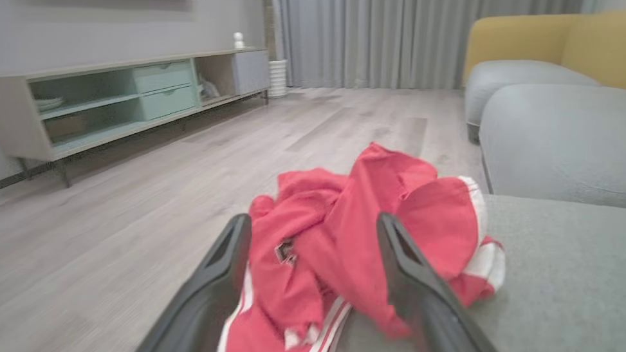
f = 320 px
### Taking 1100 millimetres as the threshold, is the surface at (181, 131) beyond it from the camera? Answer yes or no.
Yes

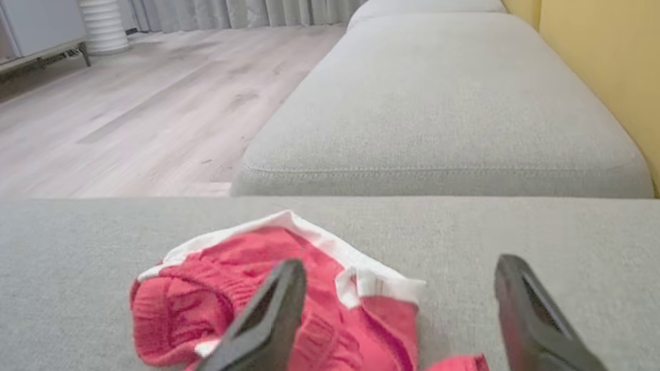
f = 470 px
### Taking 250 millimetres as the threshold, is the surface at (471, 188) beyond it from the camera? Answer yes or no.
Yes

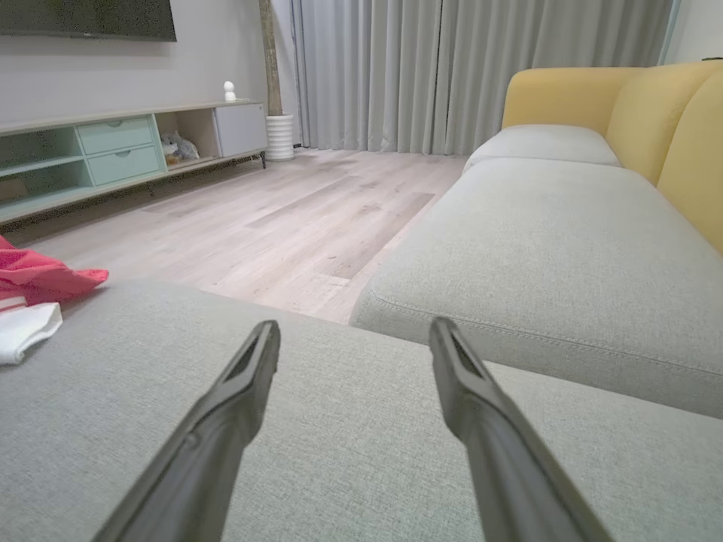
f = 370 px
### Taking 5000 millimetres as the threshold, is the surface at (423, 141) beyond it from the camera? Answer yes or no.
No

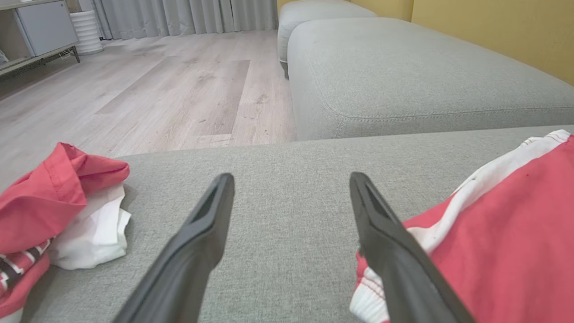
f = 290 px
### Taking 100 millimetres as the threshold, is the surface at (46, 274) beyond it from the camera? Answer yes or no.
Yes

